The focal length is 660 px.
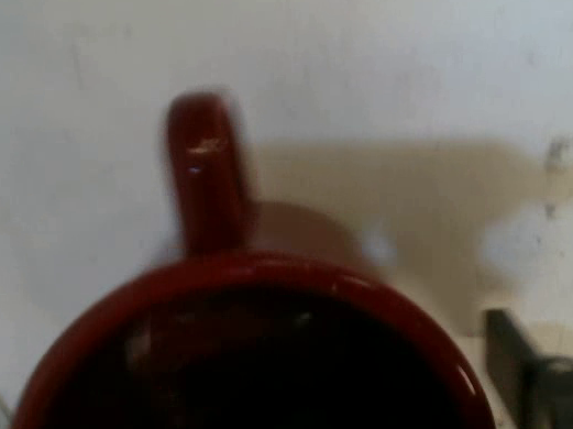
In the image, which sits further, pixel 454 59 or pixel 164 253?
pixel 164 253

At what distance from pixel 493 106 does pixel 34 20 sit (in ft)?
0.473

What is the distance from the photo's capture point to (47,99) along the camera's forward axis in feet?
0.719

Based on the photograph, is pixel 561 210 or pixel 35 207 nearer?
pixel 561 210

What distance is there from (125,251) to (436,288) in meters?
0.103

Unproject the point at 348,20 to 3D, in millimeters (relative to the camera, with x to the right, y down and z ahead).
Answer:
(18, -58, 199)

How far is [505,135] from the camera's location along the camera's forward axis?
0.649 ft

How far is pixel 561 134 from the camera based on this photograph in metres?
0.195

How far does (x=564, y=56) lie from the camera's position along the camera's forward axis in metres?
0.191

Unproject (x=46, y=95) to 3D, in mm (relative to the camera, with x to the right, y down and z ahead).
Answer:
(-77, -38, 219)

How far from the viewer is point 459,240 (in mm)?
206

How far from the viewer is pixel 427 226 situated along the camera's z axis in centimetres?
20.7

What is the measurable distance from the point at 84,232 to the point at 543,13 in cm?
15.8

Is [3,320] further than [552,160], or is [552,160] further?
[3,320]

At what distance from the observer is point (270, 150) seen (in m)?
0.210

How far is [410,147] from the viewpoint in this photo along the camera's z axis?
20.3cm

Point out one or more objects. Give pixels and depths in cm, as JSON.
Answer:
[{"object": "tan stain", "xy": [431, 221], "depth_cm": 20.6}]

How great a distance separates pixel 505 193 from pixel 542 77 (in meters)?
0.035
